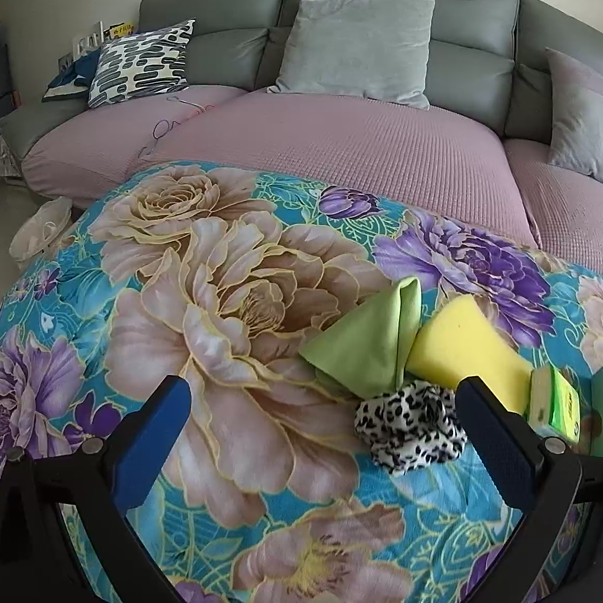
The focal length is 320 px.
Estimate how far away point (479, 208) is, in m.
0.396
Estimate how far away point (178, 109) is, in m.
0.680
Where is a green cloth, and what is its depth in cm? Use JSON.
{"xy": [363, 351], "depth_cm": 20.2}
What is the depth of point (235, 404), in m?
0.210
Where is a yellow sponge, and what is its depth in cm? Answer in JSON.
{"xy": [457, 344], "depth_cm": 18.9}
